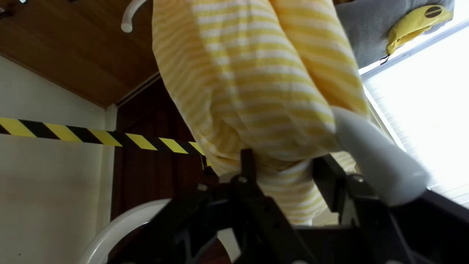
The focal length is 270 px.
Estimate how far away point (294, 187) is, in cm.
16.8
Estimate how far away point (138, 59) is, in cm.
157.6
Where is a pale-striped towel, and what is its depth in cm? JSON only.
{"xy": [256, 73], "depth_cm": 13.4}
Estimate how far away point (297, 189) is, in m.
0.169
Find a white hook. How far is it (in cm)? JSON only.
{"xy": [381, 158], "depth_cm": 9.8}
